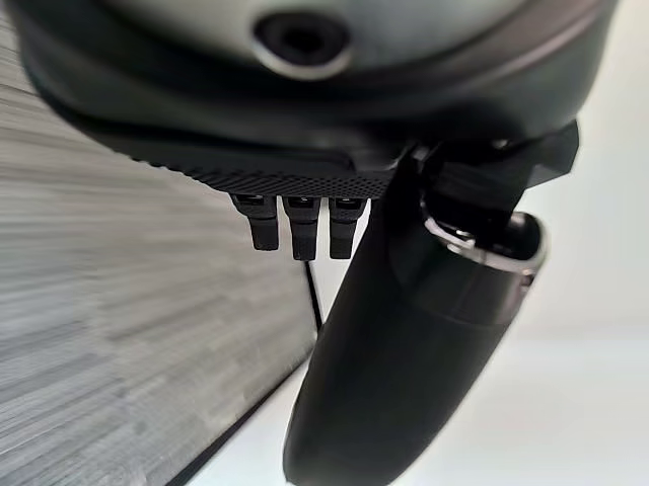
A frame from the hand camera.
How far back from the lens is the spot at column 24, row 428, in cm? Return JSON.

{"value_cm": 46.3}

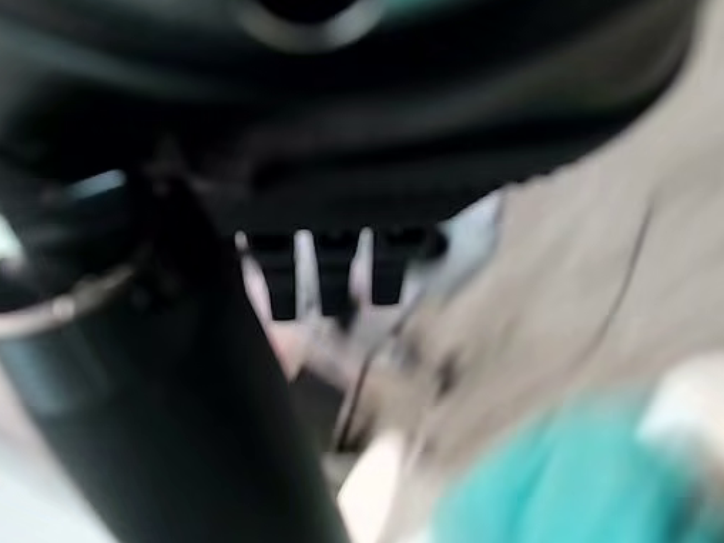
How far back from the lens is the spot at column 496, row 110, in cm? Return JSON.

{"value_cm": 5.8}

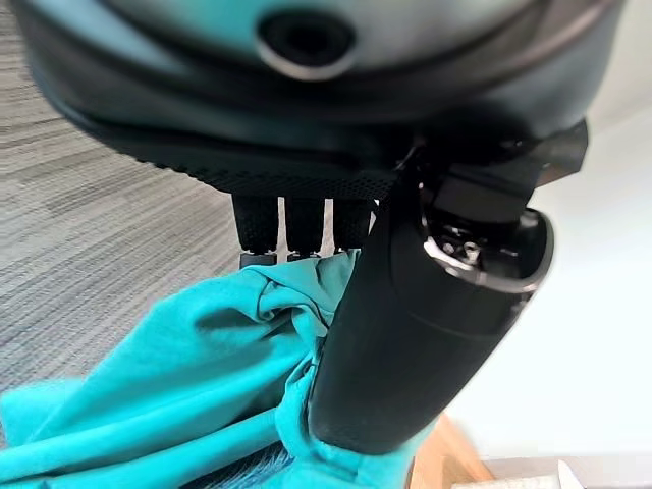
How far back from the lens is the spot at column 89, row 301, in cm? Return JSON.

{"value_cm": 50.4}

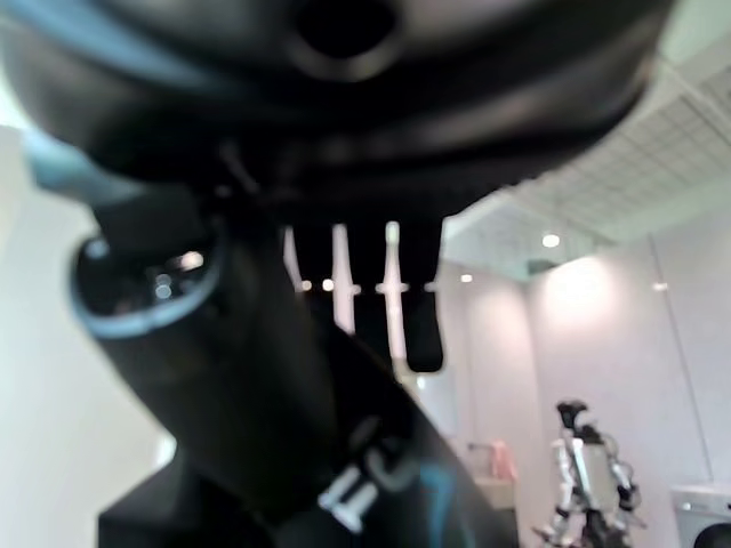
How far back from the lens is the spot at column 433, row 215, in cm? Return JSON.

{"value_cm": 7.5}

